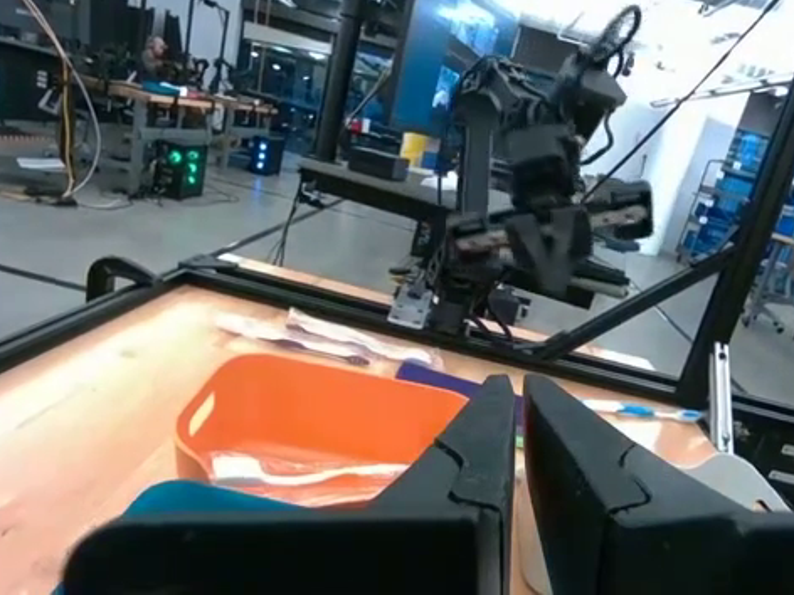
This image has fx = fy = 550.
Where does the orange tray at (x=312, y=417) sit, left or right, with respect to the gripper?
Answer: Left.
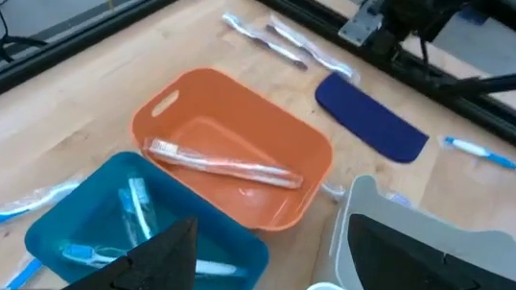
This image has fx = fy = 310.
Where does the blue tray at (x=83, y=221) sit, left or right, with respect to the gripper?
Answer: Left.
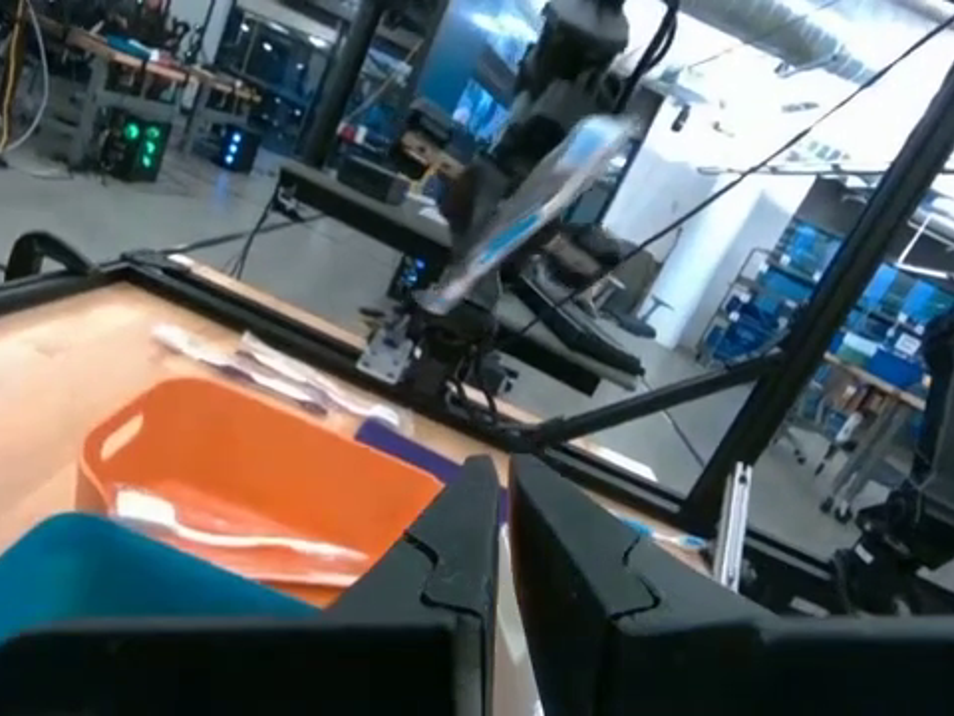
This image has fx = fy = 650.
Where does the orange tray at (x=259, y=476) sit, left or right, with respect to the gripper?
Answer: Left.
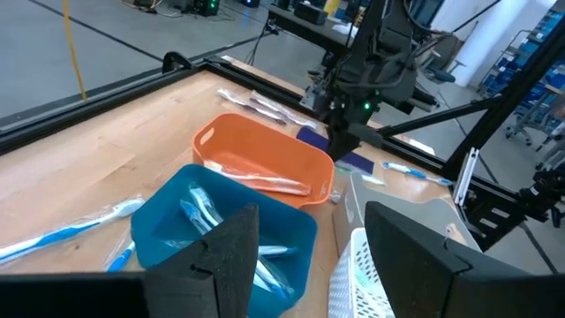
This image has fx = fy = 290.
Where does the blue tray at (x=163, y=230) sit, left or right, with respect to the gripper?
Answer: Left.
